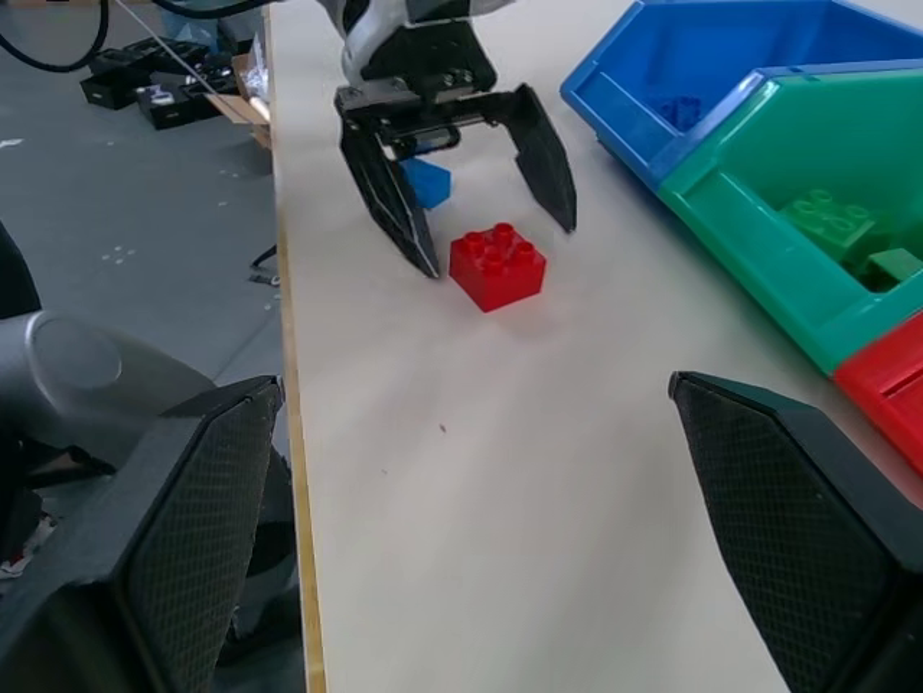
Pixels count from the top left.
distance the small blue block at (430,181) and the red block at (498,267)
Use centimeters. 7.7 centimeters.
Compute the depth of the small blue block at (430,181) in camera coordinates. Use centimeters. 28.7 centimeters.
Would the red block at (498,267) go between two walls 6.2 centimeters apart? Yes.
